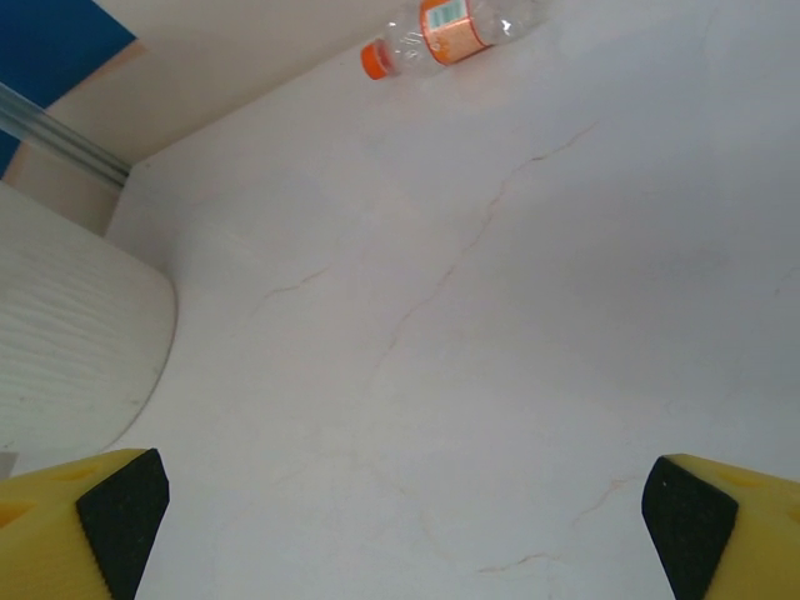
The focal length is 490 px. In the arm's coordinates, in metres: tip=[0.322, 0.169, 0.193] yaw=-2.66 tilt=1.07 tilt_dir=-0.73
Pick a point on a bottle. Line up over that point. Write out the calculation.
Bottle: at (450, 31)
Where the gripper would land: (611, 530)
Offset right in the picture ≈ -0.043 m
Offset up in the picture ≈ 0.348 m
Picture right, in the arm's axes = (cos(yaw), sin(yaw)) = (cos(-2.66), sin(-2.66)) = (-0.886, -0.463)
Picture up, in the arm's axes = (-sin(yaw), cos(yaw)) = (0.463, -0.886)
Move = offset right × picture right + offset up × picture up = -0.043 × (-0.886, -0.463) + 0.348 × (0.463, -0.886) = (0.199, -0.288) m
New position = tip + move = (0.322, 0.169) + (0.199, -0.288) = (0.521, -0.119) m
Distance to move = √(0.199² + (-0.288)²) = 0.350 m
Lined up already (within 0.02 m)? 0.350 ≥ 0.02, so no
